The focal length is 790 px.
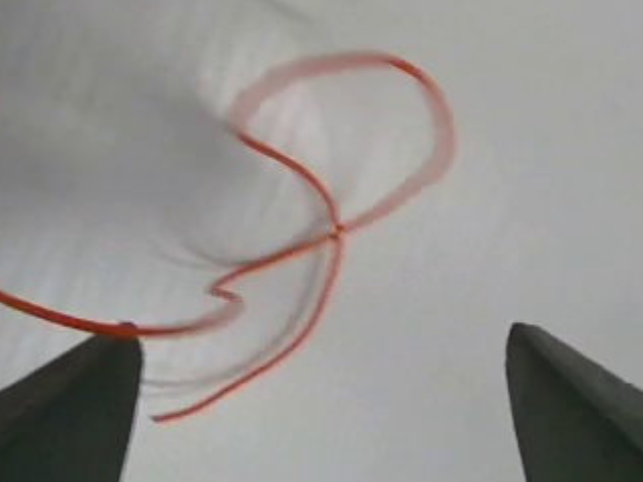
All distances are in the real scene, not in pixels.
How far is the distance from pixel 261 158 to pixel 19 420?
10.8cm

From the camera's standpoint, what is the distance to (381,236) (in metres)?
0.217

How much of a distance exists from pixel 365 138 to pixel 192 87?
0.047 m

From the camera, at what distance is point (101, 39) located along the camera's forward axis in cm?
17.0

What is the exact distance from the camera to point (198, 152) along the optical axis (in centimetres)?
18.7

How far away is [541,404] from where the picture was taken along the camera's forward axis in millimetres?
130

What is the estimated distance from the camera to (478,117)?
0.216 meters

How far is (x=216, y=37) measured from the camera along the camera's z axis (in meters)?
0.180

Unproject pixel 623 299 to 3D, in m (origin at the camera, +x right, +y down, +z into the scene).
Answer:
(0.100, 0.020, 0.265)

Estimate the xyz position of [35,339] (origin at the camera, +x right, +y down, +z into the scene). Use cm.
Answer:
(-6.9, 2.4, 18.7)

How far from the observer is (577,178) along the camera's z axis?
238 mm

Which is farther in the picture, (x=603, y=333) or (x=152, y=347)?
(x=603, y=333)

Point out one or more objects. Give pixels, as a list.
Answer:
- looped red cable (335, 226)

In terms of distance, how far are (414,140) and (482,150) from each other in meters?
0.023

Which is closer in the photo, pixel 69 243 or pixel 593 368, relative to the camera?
pixel 593 368

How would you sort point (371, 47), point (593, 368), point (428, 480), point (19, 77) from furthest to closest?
point (428, 480), point (371, 47), point (19, 77), point (593, 368)

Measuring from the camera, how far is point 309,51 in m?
0.190

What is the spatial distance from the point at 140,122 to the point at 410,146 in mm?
72
